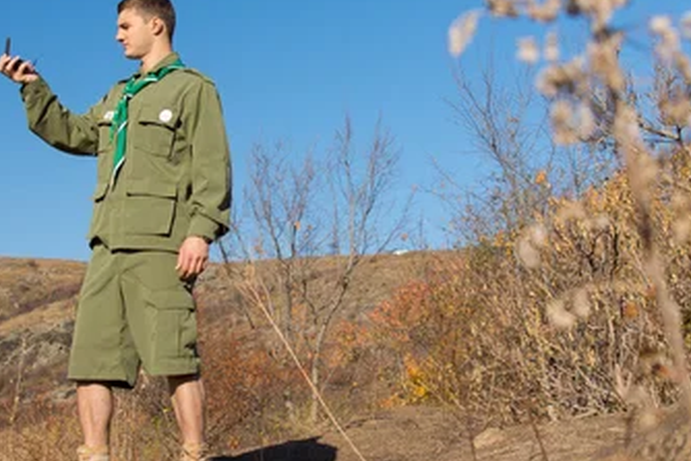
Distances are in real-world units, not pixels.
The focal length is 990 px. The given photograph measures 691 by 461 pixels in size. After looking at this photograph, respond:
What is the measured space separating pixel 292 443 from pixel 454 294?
3.42m

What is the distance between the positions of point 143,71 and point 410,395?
7.19 m

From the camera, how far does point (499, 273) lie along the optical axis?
7.51 metres

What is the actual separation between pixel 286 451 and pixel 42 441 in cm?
290

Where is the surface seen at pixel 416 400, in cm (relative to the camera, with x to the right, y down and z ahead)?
(75, 179, 1065)

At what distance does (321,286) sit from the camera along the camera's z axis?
14154 mm

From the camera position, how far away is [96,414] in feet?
13.9

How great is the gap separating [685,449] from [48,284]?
168 feet

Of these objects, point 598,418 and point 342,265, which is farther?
point 342,265

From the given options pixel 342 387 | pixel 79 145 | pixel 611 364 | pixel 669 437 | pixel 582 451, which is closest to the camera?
pixel 669 437

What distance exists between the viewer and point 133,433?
350 inches

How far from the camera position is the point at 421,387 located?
10559 mm

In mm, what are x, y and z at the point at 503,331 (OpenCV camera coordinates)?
(1102, 703, 6999)

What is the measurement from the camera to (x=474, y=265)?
9.33 metres

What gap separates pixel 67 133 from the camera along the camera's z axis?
4.61 metres

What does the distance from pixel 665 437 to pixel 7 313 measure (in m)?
46.1

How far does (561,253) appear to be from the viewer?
249 inches

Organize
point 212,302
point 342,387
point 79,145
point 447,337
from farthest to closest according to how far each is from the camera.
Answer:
point 212,302, point 342,387, point 447,337, point 79,145

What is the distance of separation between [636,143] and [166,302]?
326 centimetres

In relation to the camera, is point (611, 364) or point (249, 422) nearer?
point (611, 364)

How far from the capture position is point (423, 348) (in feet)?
40.4

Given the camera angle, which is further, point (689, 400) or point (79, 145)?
point (79, 145)

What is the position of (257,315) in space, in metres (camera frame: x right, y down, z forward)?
(-1.17, 1.12, 13.32)
